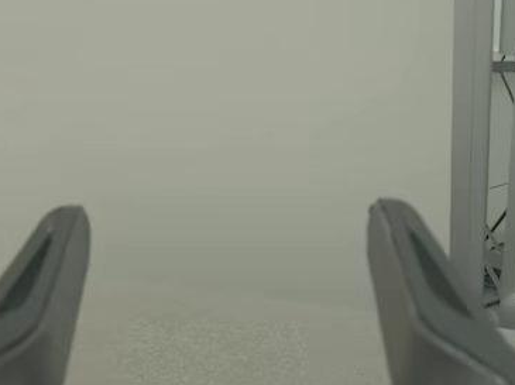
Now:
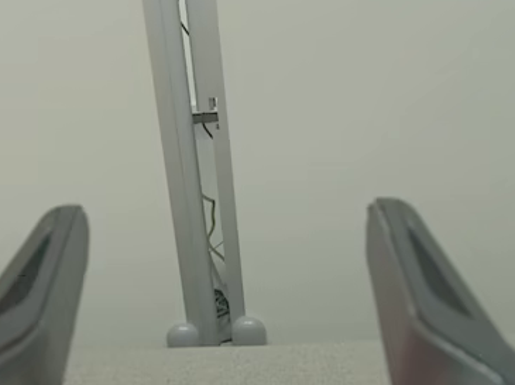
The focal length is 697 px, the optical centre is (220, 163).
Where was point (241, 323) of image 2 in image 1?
[513, 302]
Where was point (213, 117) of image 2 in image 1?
out of view
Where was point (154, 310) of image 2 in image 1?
hidden
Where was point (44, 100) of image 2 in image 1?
[324, 34]
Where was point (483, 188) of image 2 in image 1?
out of view
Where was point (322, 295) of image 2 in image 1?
out of view
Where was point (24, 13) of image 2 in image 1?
out of view
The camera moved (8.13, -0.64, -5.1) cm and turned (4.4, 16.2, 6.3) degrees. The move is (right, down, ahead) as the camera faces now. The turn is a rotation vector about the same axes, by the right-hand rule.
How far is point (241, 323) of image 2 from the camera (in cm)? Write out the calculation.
Same point in image 1: (513, 302)
Lens distortion: small
With the camera's turn undone = (513, 302) rotated by (-4.4, -16.2, -6.3) degrees = (319, 325)
Parallax in x = 319 - 241 = 78 px
Pixels from centre = 319 - 220 = 99 px
Depth = (focal length × move right - pixels from centre × move ahead) / parallax = (697 × 8.13 - 99 × (-5.1)) / 78 = (5666.61 - (-504.9)) / 78 = 6171.51 / 78 = 79.1 cm
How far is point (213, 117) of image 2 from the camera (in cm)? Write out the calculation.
Same point in image 1: out of view, so can't triangulate
Estimated depth ≈ 72.9 cm
